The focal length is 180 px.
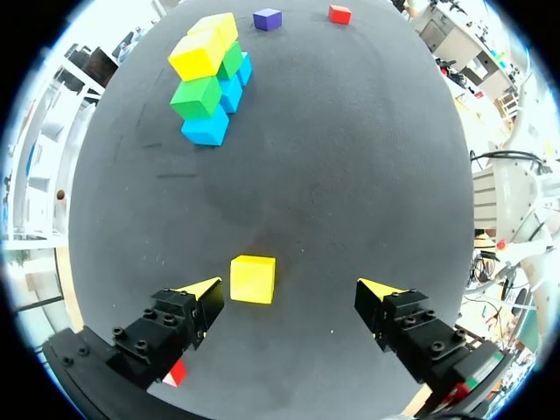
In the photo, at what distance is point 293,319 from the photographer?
146 mm

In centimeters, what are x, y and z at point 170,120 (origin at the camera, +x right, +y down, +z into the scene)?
(-13.5, -10.7, 15.9)

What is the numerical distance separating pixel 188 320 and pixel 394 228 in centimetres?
17.1

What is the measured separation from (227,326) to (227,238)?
87 millimetres

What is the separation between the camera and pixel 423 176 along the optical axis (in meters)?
0.15

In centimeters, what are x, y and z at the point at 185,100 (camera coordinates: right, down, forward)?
(-7.4, -8.2, 9.9)

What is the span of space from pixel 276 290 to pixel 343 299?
6.0cm

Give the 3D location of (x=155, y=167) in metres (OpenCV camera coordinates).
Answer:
(-0.142, -0.050, 0.155)

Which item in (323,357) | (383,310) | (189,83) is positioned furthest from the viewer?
(323,357)

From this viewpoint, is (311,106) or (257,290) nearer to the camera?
(257,290)

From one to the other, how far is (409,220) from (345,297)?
0.315 feet

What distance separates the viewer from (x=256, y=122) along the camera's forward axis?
0.16 meters

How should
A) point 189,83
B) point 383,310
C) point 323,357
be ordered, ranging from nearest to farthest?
point 383,310 < point 189,83 < point 323,357

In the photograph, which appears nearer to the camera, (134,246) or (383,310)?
(383,310)

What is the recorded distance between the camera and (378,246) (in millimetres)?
150

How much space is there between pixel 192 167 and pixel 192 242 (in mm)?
71

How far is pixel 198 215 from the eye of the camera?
0.497ft

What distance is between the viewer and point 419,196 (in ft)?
0.50

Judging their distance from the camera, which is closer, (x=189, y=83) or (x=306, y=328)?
(x=189, y=83)

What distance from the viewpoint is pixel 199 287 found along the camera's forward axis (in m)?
0.09

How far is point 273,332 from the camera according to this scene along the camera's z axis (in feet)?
0.47

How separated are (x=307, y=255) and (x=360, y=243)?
0.157ft

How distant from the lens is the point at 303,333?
0.474ft
